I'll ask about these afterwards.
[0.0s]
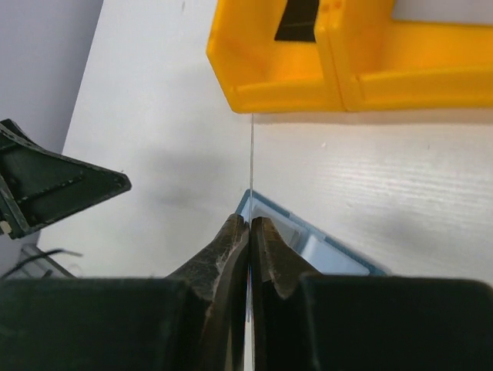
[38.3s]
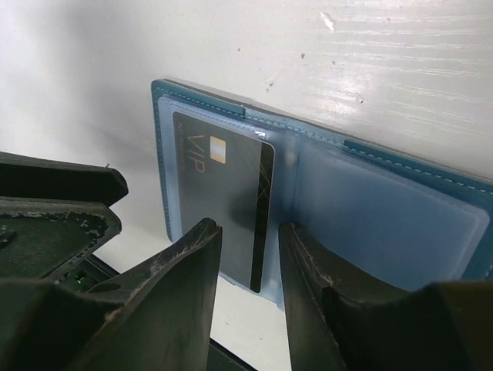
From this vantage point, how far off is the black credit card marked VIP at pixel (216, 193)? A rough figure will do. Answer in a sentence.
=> The black credit card marked VIP at pixel (216, 193) sits 164 millimeters from the camera.
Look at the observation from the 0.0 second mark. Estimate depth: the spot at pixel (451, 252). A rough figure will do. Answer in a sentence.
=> The depth of the spot at pixel (451, 252) is 222 millimeters.
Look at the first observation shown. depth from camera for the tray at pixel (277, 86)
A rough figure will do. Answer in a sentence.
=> The camera's distance to the tray at pixel (277, 86) comes out to 281 millimeters.
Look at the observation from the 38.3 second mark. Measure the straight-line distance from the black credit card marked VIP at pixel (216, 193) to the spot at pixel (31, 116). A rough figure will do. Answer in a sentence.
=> Taking depth into account, the black credit card marked VIP at pixel (216, 193) and the spot at pixel (31, 116) are 220 millimeters apart.
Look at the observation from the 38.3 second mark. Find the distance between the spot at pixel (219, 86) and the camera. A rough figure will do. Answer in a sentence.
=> The scene depth at the spot at pixel (219, 86) is 143 millimeters.
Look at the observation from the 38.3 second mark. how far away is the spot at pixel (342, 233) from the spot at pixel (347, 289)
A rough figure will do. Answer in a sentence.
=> A straight line from the spot at pixel (347, 289) to the spot at pixel (342, 233) would be 63 millimeters long.
